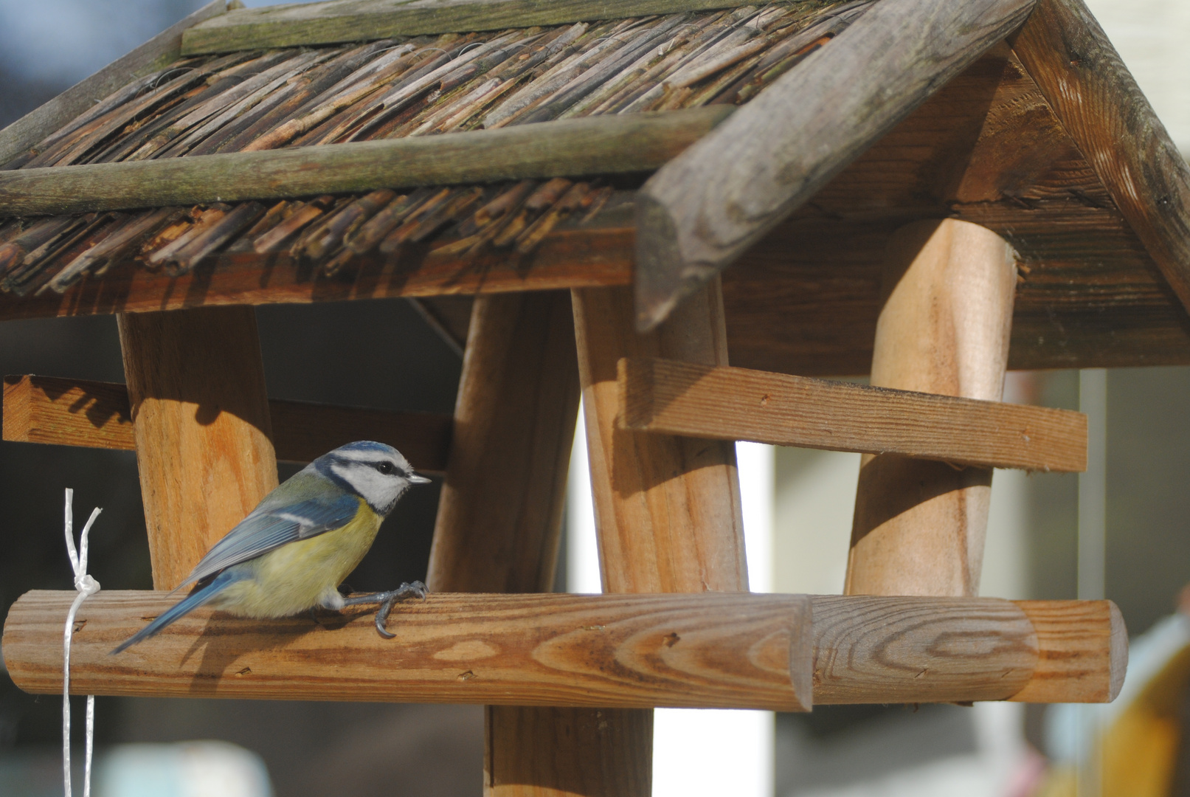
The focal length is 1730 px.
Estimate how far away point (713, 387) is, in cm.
58.4
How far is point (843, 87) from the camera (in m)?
0.565
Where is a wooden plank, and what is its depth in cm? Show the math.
Position in the image: (846, 416)
Edges: (621, 392), (1085, 445)
Size in the image = √((1085 - 621)² + (445 - 392)²) = 467 px
Real size ≈ 17.0 cm
Distance = focal length · real size / size in the image = 1730 · 17.0 / 467 = 63.0 cm
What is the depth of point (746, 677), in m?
0.560
